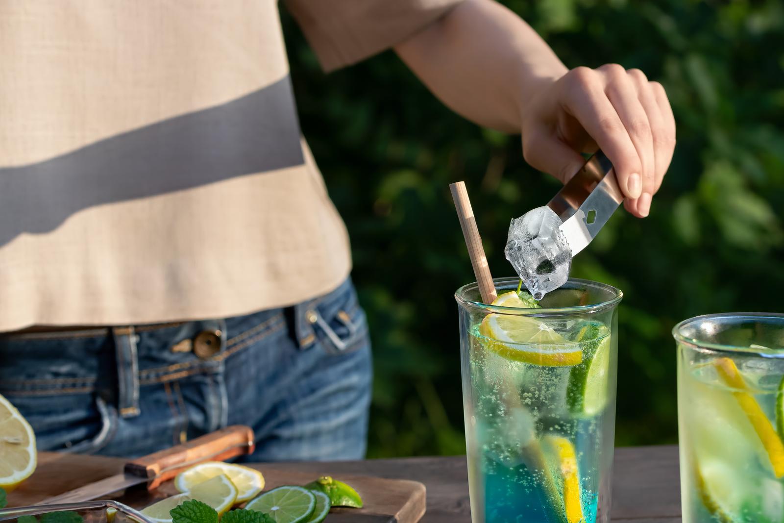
(1) Tell me: the knife at pixel (x=165, y=464) or the lemon slice at pixel (x=526, y=337), which is nearer the camera?
Solution: The lemon slice
(2) distance camera the stainless steel ice tongs at pixel (x=587, y=201)
Solution: 599 mm
(3) Let me know whether the lime slice at pixel (x=590, y=372) is farther from the camera than 900 mm.
Solution: Nope
(4) Compare point (x=239, y=345) with the clear ice cube at pixel (x=539, y=251): which one is closer to the camera?
Solution: The clear ice cube at pixel (x=539, y=251)
